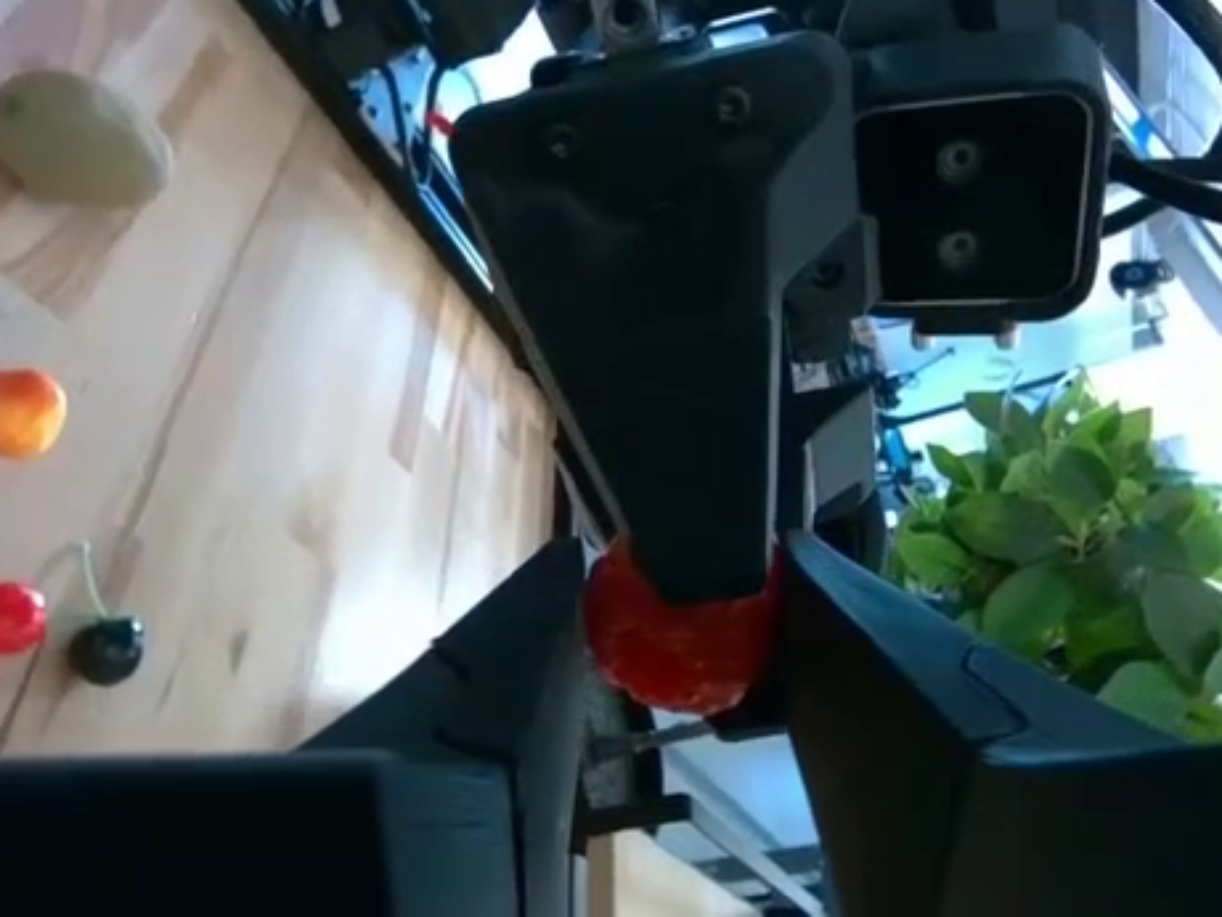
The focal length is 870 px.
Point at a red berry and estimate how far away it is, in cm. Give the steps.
Position in the image: (1, 610)
Edge pixels: (0, 584), (0, 653)
Size in the image = 653 - 584 = 69 px
True size ≈ 2.2 cm
Distance = focal length × true size / size in the image = 870 × 2.2 / 69 = 27.7 cm
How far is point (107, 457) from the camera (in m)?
0.348
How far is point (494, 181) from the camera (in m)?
0.124
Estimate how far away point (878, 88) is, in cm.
16.0
